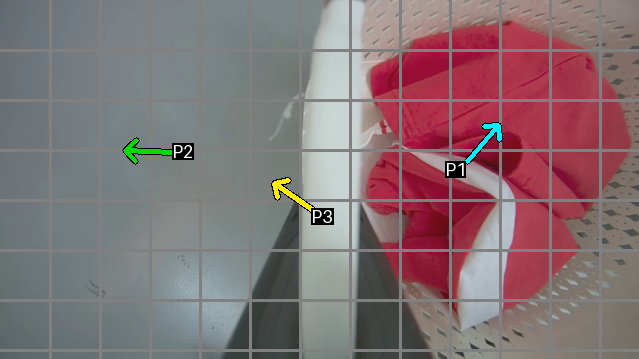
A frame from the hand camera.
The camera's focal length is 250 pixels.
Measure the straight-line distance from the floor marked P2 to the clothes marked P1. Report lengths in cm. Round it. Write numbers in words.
Thirty-five centimetres.
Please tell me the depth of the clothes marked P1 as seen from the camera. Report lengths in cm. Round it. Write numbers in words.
Sixteen centimetres.
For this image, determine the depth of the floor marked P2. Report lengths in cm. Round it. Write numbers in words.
Twenty-seven centimetres.
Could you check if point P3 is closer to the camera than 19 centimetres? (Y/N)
N.
